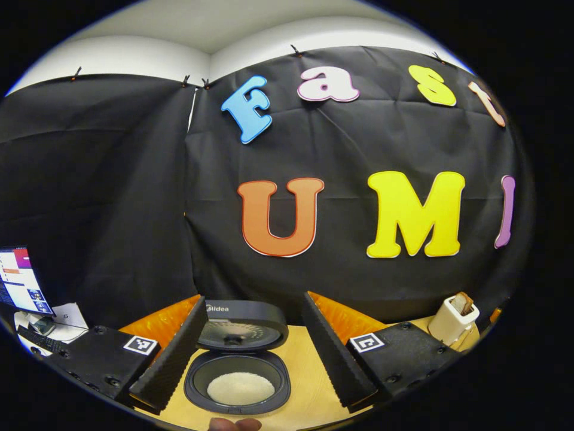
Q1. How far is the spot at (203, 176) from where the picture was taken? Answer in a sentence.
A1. Seen from the camera, the spot at (203, 176) lies at a depth of 73.3 cm.

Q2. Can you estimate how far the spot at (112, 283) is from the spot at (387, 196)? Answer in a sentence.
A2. The distance of the spot at (387, 196) from the spot at (112, 283) is about 104.6 cm.

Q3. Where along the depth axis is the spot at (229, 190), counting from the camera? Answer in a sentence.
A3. Relative to the camera, the spot at (229, 190) sits at a depth of 71.2 cm.

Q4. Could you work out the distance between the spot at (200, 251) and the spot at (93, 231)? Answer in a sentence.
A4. The estimated distance from the spot at (93, 231) to the spot at (200, 251) is 48.6 cm.

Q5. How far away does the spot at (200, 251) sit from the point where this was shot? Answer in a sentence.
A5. The spot at (200, 251) appears at a camera distance of 75.2 cm.

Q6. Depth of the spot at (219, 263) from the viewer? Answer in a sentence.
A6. In this image, the depth of the spot at (219, 263) is roughly 70.8 cm.

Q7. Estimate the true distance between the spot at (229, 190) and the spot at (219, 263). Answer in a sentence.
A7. The distance separating the spot at (229, 190) and the spot at (219, 263) is roughly 33.5 cm.

